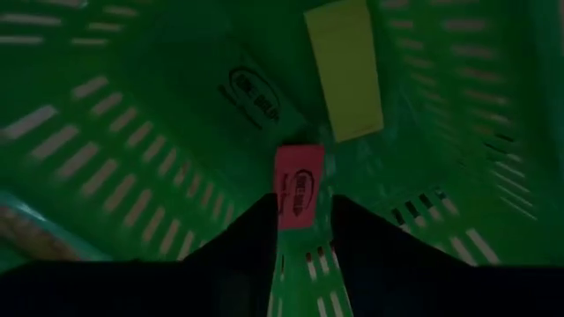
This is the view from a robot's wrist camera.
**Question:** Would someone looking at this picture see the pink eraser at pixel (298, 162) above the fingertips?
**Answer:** yes

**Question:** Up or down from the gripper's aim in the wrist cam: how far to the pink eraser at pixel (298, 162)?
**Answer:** 0.6 inches up

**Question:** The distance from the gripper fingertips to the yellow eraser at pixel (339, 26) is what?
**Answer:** 2.6 inches

